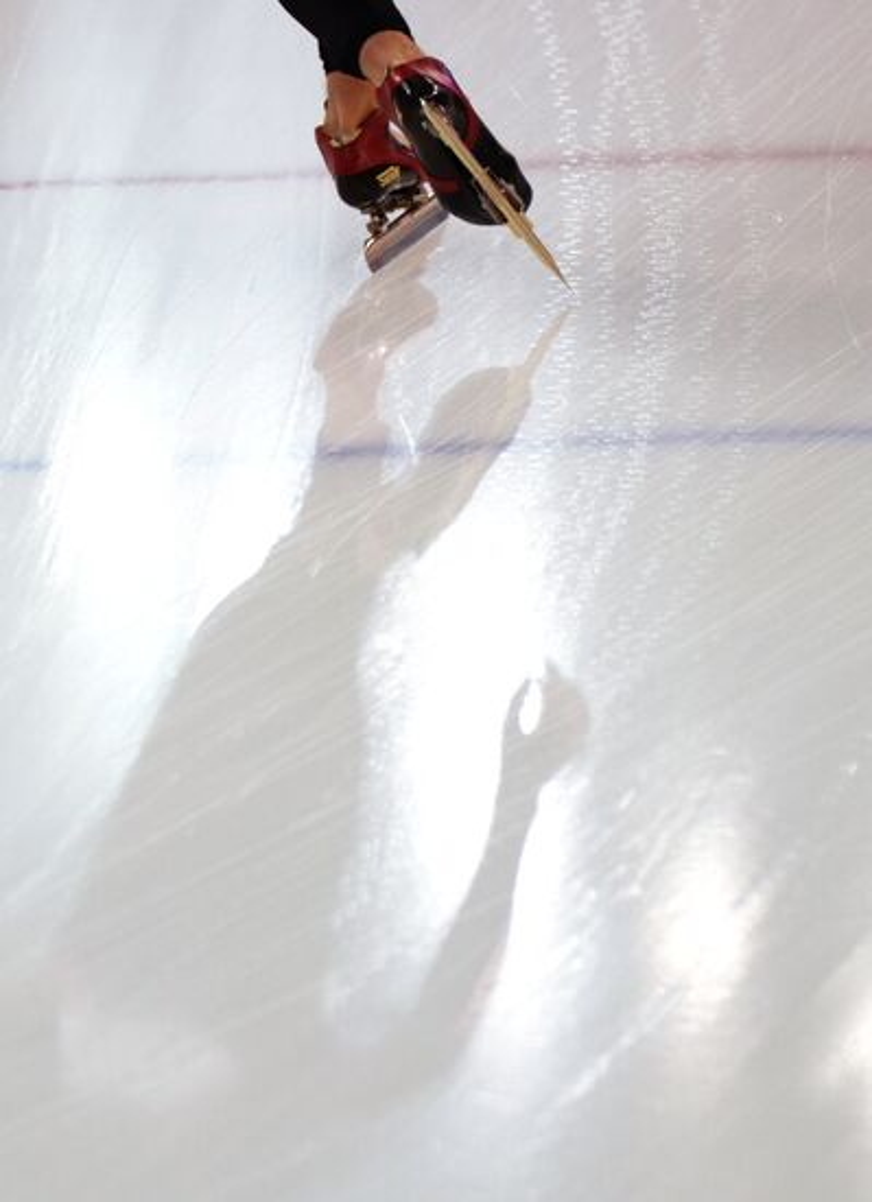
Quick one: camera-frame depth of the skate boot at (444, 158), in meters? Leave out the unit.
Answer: 4.401
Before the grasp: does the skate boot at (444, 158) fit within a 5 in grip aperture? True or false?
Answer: true
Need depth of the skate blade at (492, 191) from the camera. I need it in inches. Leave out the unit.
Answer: 174.9
